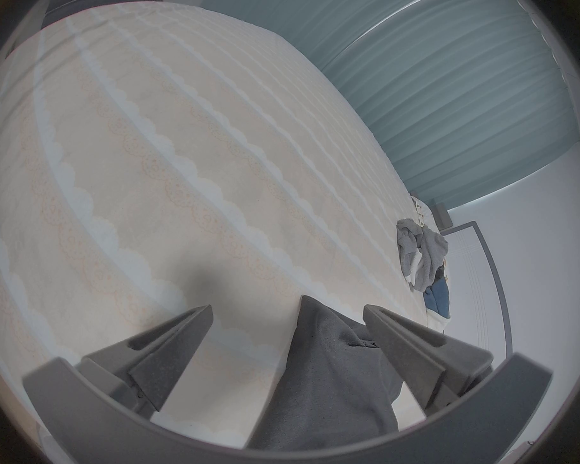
Looking through the camera, pixel (x=171, y=140) is about 11 cm away.
The depth at pixel (x=274, y=374) is 11 cm.
In this image, the depth of pixel (x=367, y=236) is roughly 28 cm.
The camera is separated from pixel (x=356, y=105) by 106 cm.
distance from pixel (x=171, y=140) to pixel (x=356, y=105) is roughly 147 cm
